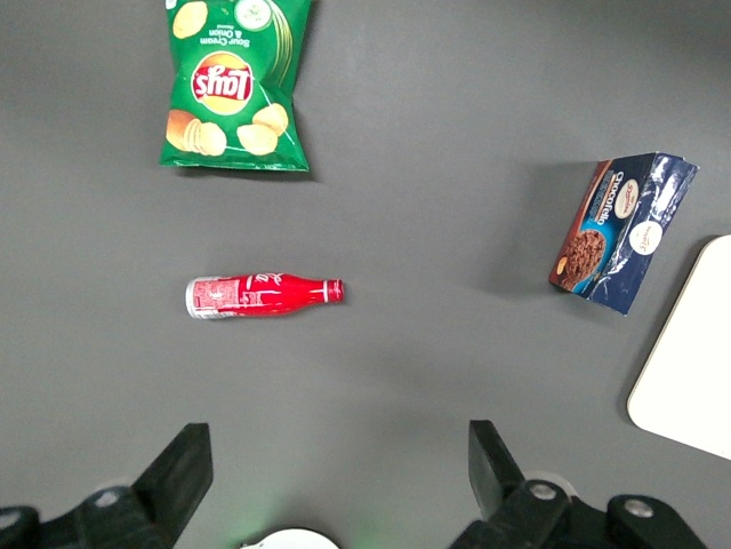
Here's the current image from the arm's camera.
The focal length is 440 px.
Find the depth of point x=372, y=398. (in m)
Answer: Point x=372, y=398 sits about 0.539 m away.
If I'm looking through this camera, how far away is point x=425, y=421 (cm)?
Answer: 54.7 cm from the camera.
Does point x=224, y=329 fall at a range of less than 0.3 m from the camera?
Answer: nope
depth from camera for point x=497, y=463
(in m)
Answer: Roughly 0.118 m.
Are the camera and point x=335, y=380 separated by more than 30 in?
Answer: nope
